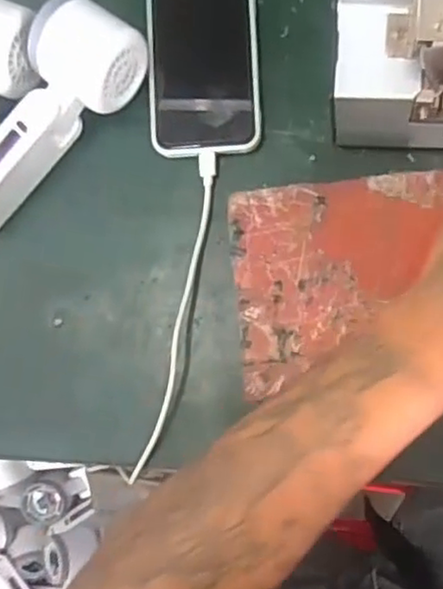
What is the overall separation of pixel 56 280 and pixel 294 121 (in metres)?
0.196

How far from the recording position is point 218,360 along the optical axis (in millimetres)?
433

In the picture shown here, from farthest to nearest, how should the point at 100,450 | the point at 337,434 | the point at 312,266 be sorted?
the point at 100,450, the point at 312,266, the point at 337,434

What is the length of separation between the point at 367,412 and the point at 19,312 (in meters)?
0.271

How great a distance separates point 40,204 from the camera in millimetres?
480

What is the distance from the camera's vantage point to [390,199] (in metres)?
0.388

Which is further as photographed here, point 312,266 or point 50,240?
point 50,240

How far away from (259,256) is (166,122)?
0.126 meters

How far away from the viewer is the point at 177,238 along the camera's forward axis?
0.448 meters

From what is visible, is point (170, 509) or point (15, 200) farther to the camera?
point (15, 200)

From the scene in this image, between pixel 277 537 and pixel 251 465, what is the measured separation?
0.036 meters

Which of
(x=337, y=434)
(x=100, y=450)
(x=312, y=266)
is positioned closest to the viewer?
(x=337, y=434)

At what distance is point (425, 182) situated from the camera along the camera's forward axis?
387 millimetres

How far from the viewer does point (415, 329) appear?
0.287 meters

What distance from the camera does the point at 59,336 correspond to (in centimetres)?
45.6

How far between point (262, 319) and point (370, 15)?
0.186 m

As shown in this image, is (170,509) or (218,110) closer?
(170,509)

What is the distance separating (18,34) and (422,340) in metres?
0.326

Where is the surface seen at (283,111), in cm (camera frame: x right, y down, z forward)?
(4.5, -12.7, 45.5)

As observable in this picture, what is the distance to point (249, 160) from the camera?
1.480 ft

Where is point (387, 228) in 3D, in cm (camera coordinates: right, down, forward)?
(10.1, -4.0, 38.6)

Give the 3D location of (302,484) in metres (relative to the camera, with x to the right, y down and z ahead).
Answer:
(0.037, 0.087, 0.289)

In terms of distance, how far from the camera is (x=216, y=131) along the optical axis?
0.451 m
